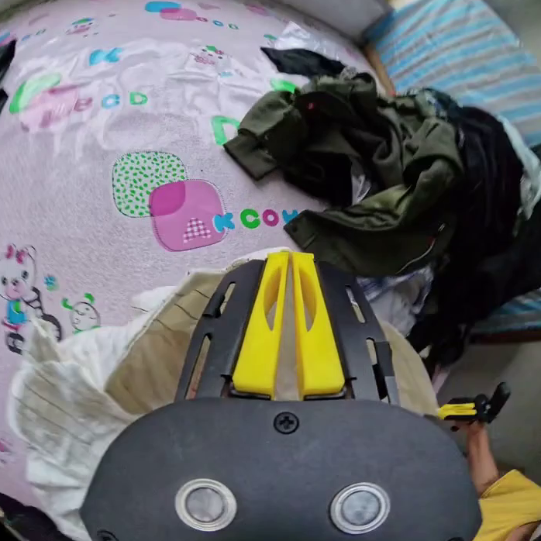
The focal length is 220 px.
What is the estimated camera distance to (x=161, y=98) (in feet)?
0.974

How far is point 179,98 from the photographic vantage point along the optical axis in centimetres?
31.3

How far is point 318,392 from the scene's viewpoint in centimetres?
6.2

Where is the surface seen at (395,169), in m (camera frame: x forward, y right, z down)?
(0.315, 0.217, -0.174)

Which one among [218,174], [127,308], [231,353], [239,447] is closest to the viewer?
[239,447]

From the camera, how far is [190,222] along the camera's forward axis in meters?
0.308

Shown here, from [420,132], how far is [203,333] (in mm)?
472

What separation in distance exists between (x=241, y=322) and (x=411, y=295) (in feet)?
1.424

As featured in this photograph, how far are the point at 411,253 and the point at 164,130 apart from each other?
47.0 cm

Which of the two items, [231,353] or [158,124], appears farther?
[158,124]

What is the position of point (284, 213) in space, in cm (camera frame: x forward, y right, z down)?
(38.3, 2.4, -10.2)

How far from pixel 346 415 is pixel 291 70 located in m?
0.715

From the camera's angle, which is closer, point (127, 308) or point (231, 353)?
point (231, 353)

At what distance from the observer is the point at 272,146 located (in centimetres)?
32.7

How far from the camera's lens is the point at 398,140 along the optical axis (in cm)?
31.4

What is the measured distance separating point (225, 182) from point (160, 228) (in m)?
0.130

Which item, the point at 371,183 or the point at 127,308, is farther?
the point at 371,183

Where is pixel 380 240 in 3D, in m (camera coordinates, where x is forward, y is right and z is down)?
(0.334, 0.185, -0.049)

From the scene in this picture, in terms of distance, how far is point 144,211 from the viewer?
27.8 cm

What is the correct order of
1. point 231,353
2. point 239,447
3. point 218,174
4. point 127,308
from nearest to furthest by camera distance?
point 239,447 < point 231,353 < point 127,308 < point 218,174

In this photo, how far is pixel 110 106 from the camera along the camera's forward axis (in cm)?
25.3

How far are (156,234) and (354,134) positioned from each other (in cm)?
36.8

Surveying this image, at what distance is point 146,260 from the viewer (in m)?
0.275
